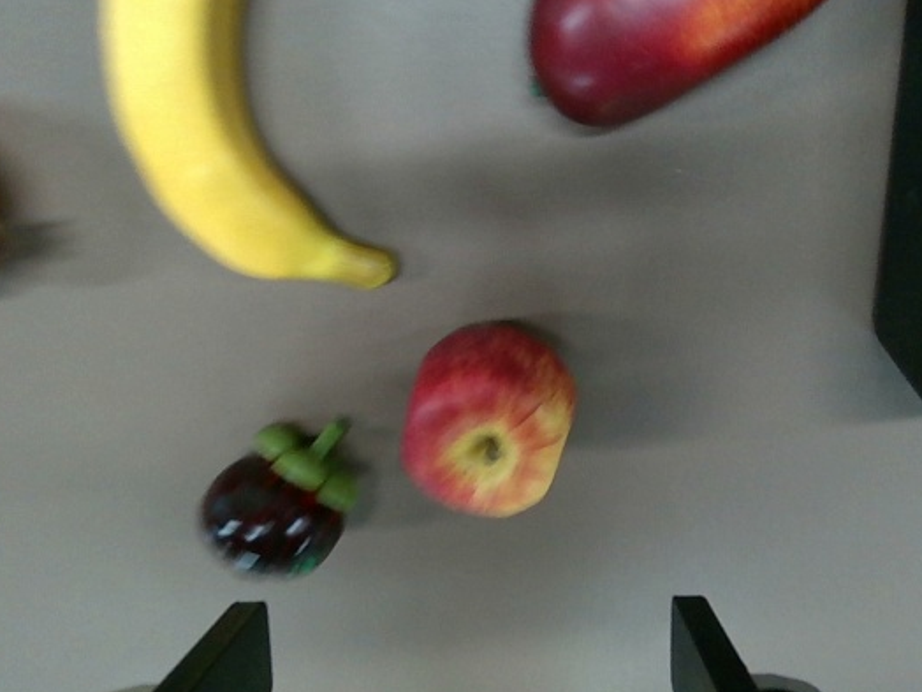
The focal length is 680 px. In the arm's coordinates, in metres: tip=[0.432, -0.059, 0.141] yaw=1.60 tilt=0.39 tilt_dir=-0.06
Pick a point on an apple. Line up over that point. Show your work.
Apple: at (490, 411)
Going straight down, the gripper lands at: (496, 411)
Offset right in the picture ≈ -0.002 m
Offset up in the picture ≈ 0.000 m
Picture right, in the arm's axes = (cos(yaw), sin(yaw)) = (cos(1.60), sin(1.60)) = (-0.029, 1.000)
Picture up, in the arm's axes = (-sin(yaw), cos(yaw)) = (-1.000, -0.029)
Move = offset right × picture right + offset up × picture up = -0.002 × (-0.029, 1.000) + 0.000 × (-1.000, -0.029) = (0.000, -0.002) m
New position = tip + move = (0.432, -0.059) + (0.000, -0.002) = (0.432, -0.061) m
Distance to move = √(0.000² + (-0.002)²) = 0.002 m
Lined up before the move (within 0.02 m)? 0.002 < 0.02, so yes
